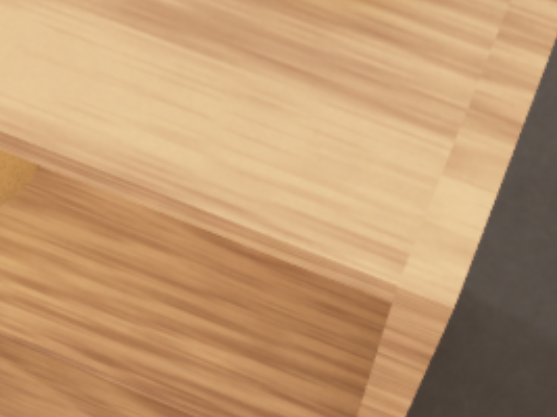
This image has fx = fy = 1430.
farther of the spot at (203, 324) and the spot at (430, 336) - The spot at (203, 324).
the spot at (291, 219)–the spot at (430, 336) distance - 4.4 centimeters.
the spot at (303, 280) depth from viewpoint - 51.4 centimeters.
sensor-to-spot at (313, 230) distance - 30.4 centimeters.
